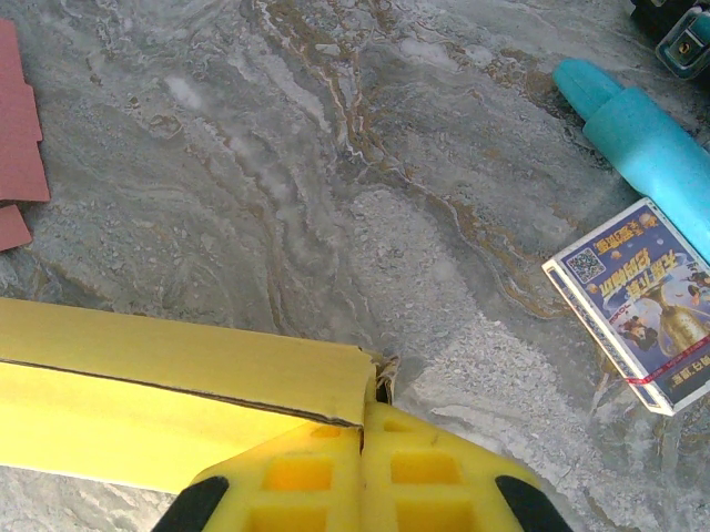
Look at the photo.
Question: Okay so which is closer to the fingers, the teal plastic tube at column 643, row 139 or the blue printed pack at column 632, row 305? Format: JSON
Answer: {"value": "blue printed pack"}

